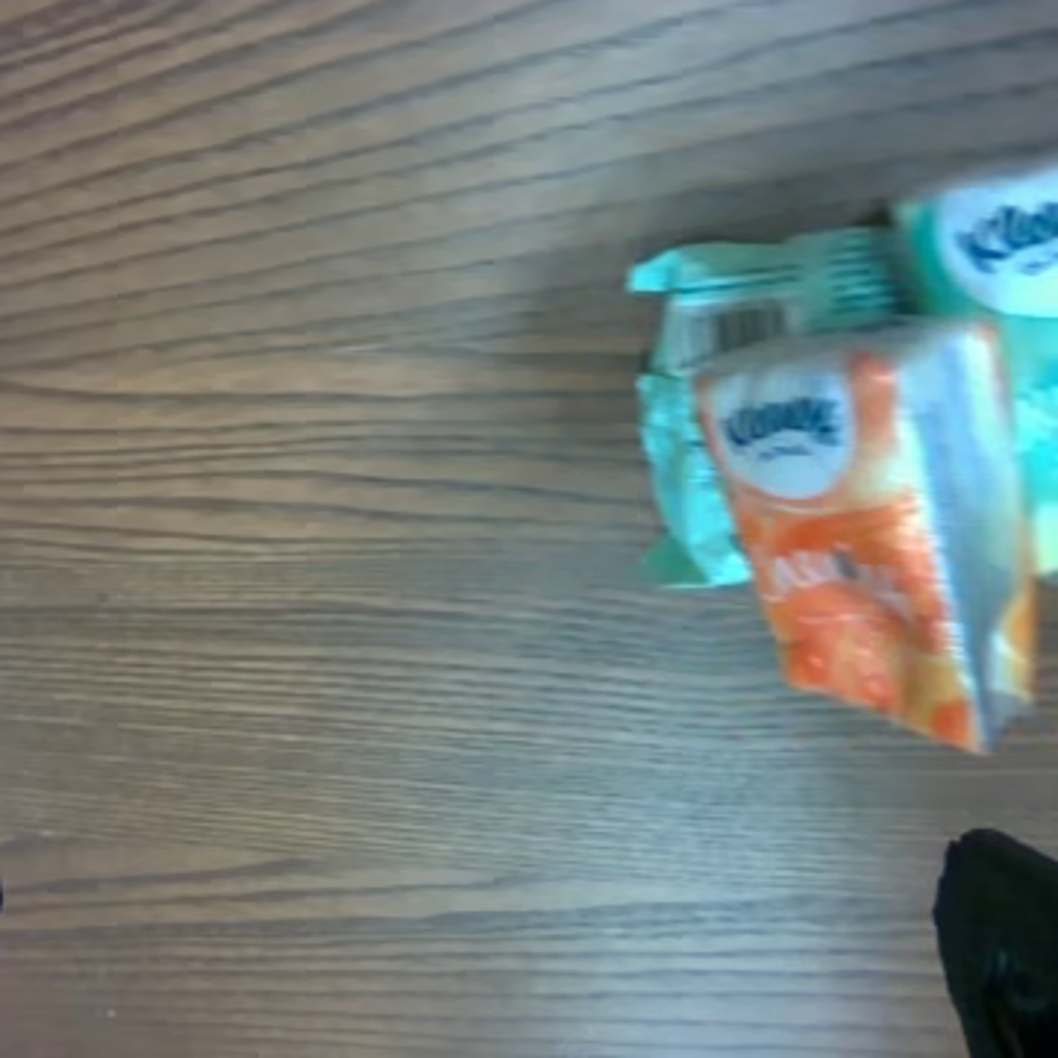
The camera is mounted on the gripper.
Edge to edge, the packet @ x=856, y=421 spans 48 millimetres.
The distance from the camera to the packet @ x=856, y=421 is 154 millimetres.
